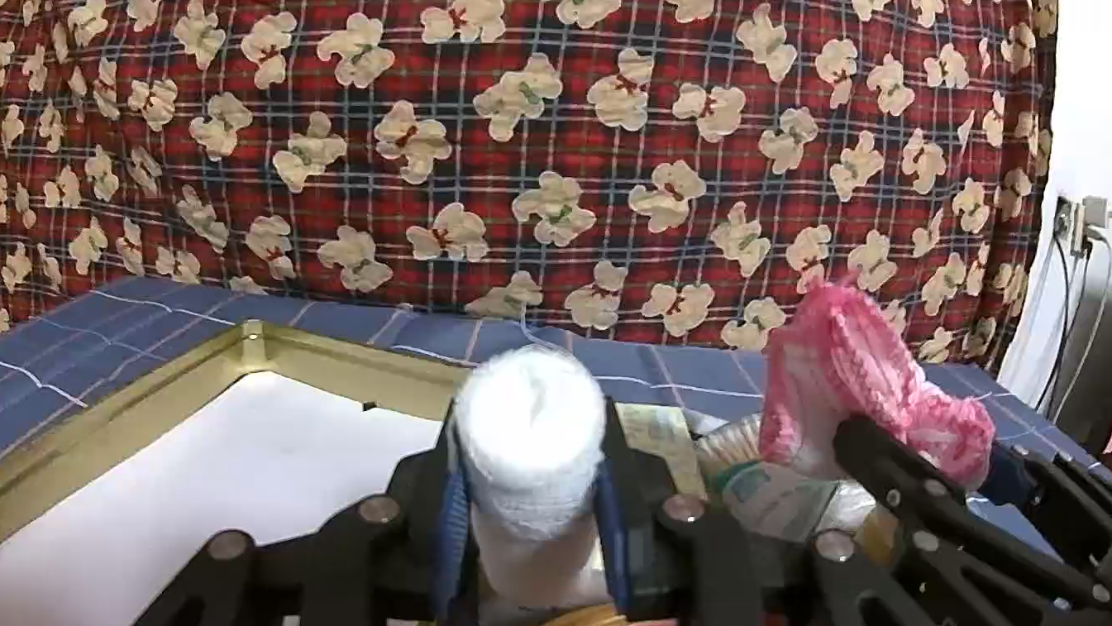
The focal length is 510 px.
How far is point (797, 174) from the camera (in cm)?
47.3
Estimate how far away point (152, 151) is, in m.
0.430
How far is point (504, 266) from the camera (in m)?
0.487
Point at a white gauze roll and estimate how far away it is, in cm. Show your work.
Pixel: (529, 412)
Edges: (468, 477), (594, 477)
Apparent size = 594 - 468 = 126 px
Real size: about 2.4 cm
Depth = focal length * real size / apparent size = 510 * 2.4 / 126 = 9.7 cm
